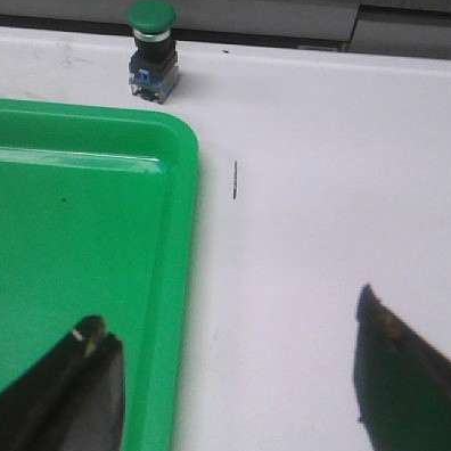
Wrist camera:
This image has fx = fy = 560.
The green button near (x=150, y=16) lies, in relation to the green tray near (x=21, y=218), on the right side of it in the image.
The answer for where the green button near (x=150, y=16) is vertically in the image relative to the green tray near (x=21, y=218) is up.
